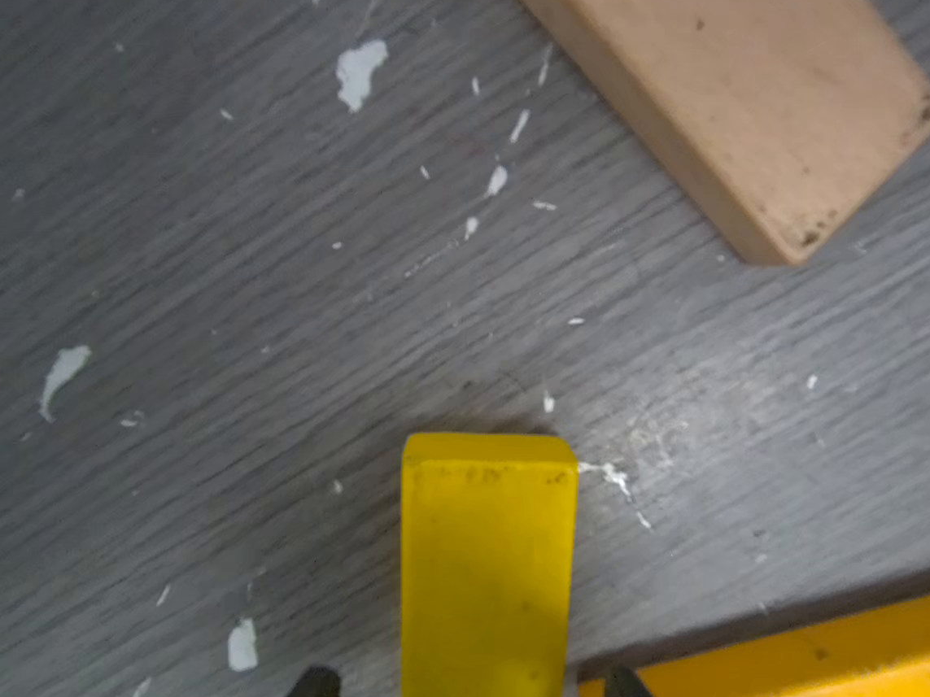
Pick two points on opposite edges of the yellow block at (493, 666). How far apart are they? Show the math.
Actual size ~ 2.9 cm
Edge pixels: (401, 666), (566, 667)
Apparent size = sqrt((566 - 401)**2 + (667 - 666)**2) = 165 px
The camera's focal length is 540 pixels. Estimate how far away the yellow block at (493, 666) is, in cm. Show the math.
Distance from the camera = focal length * actual size / apparent size = 540 * 2.9 / 165 = 9.5 cm
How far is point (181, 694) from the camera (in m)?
0.112
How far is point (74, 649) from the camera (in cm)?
10.9
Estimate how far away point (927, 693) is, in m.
0.098
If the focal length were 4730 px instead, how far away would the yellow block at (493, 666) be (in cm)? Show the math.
Distance from the camera = focal length * actual size / apparent size = 4730 * 2.9 / 165 = 83.1 cm
